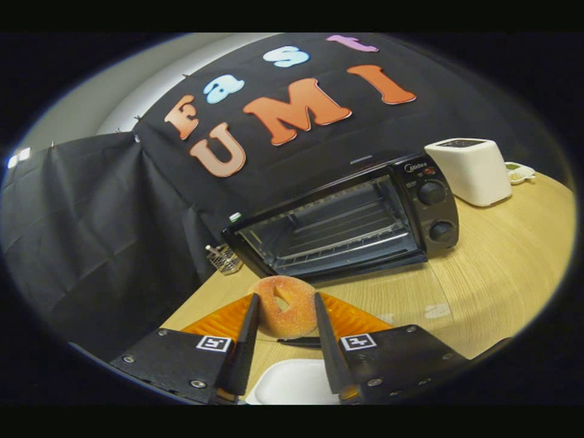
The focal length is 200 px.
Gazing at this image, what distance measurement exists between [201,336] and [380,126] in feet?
2.667

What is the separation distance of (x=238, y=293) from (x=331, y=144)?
2.217 feet

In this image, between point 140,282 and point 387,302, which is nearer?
point 387,302

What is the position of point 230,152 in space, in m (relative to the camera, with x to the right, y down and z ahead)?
(-0.286, -0.360, 0.853)

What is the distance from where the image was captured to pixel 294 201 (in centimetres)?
27.8

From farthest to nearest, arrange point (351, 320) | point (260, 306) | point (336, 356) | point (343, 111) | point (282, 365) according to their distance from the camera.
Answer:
1. point (343, 111)
2. point (282, 365)
3. point (260, 306)
4. point (351, 320)
5. point (336, 356)

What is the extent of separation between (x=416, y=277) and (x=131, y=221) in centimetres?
108.7

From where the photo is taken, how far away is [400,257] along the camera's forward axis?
0.872ft

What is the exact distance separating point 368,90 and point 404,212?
0.642m

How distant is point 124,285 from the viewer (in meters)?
0.588

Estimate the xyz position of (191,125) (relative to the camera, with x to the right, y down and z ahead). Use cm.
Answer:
(-51.5, -56.4, 82.8)

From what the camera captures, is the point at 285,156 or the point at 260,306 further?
the point at 285,156

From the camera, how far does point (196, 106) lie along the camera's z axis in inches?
30.22

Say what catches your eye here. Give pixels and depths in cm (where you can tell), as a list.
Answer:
- white plate [291, 382]
- toaster oven [345, 222]
- wooden table [500, 255]
- doughnut [285, 314]: 12.6 cm

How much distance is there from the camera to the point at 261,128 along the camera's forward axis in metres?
0.759

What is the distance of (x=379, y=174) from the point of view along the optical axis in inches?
8.93

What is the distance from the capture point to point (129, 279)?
62.3cm

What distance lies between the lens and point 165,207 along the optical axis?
91.2 centimetres
